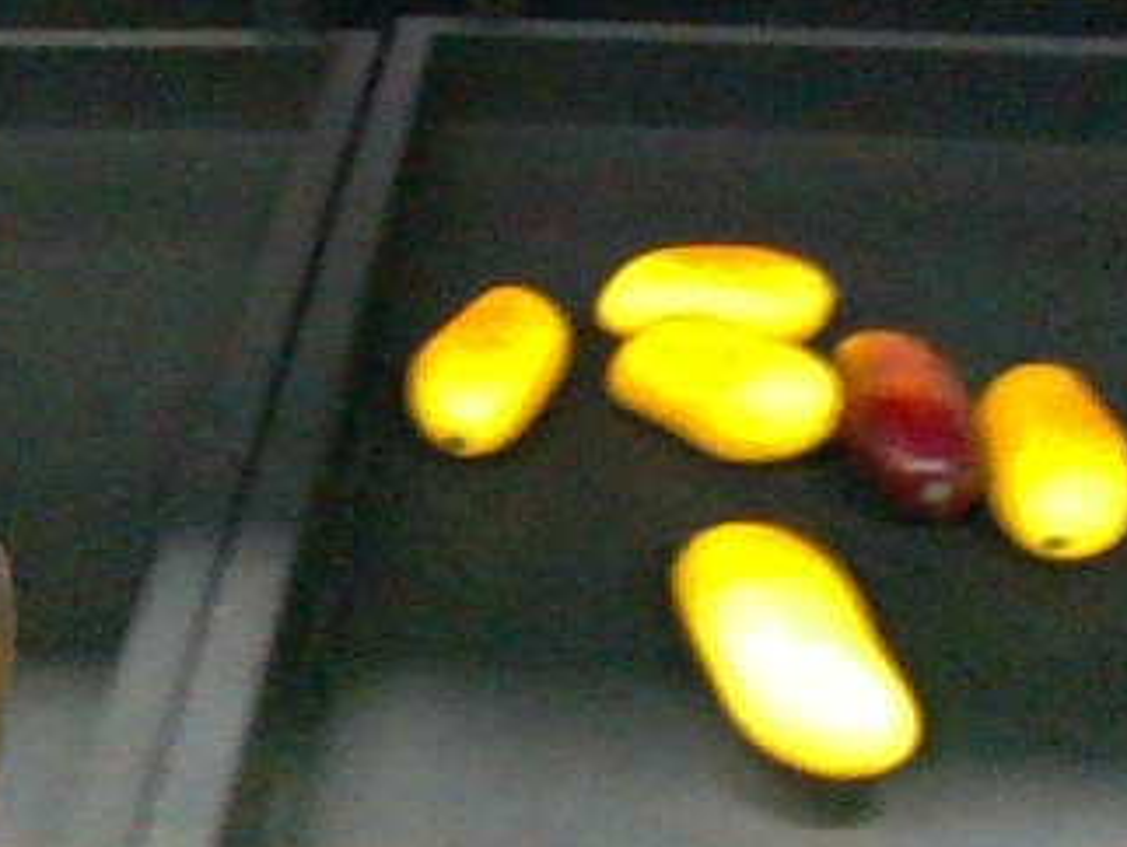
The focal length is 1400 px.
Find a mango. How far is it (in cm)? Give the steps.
Position in the image: (740, 393)
Endpoints: (615, 355), (834, 428)
Size in the image = sqrt((834 - 615)^2 + (428 - 355)^2) = 231 px
Physical size: about 11.5 cm
Depth = focal length * physical size / size in the image = 1400 * 11.5 / 231 = 69.7 cm
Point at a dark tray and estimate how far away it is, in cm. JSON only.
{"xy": [421, 722], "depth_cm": 57.4}
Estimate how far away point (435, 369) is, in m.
0.715
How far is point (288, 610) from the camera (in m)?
0.541
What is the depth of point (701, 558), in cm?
59.9
